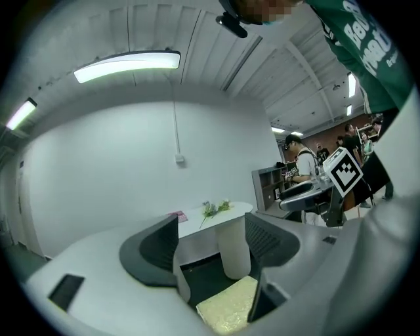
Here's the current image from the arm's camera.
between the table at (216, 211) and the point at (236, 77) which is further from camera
the point at (236, 77)
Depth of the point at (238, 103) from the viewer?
1.63m
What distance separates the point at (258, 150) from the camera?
1.57m
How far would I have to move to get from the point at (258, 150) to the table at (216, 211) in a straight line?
1.25m
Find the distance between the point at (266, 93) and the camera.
1.71m
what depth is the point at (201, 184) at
1.12m
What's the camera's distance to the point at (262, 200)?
1.29m
